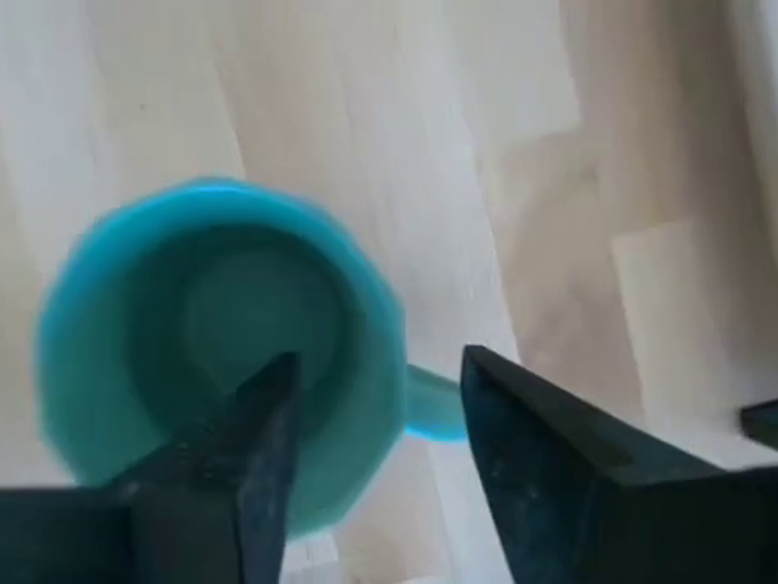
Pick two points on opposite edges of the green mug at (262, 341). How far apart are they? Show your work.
Real size: about 8.6 cm
Edges: (70, 470), (373, 267)
Size in the image = sqrt((373 - 70)^2 + (470 - 267)^2) = 365 px
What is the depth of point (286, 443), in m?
0.090
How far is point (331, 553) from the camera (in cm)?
22.3
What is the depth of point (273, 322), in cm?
20.8
